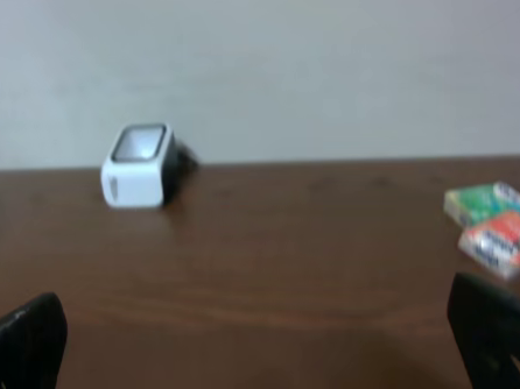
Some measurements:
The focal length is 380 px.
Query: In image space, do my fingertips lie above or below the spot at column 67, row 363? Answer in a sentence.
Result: In the shot, the fingertips are above the spot at column 67, row 363.
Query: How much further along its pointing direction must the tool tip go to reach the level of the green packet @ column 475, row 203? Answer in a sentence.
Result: The green packet @ column 475, row 203 is 11.8 in ahead.
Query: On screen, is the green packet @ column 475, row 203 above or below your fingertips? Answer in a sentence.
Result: The green packet @ column 475, row 203 appears above the fingertips in the photo.
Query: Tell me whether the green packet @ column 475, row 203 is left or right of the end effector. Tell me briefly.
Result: Looks like right.
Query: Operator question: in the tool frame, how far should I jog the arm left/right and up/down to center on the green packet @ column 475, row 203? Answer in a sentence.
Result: It's 10.1 in to the right and 5.1 in down in the gripper's frame.
